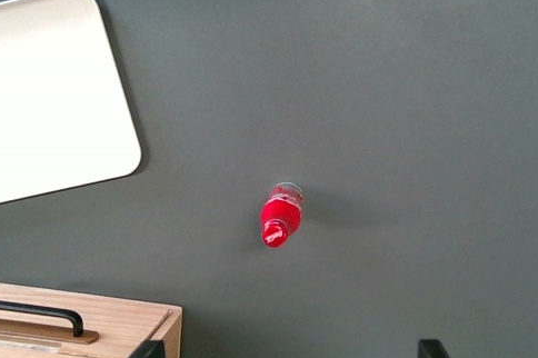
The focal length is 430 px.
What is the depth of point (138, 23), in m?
0.598
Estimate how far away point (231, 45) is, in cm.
60.4
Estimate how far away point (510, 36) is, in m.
0.601
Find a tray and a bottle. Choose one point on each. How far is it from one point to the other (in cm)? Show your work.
Tray: pixel (31, 100), depth ≈ 61.7 cm
Bottle: pixel (280, 216), depth ≈ 50.6 cm
Gap in the image plane ≈ 40.6 cm
Depth gap = 61.7 - 50.6 = 11.1 cm
Distance = sqrt(gap in the image plane^2 + depth gap^2) = sqrt(40.6^2 + 11.1^2) = 42.1 cm
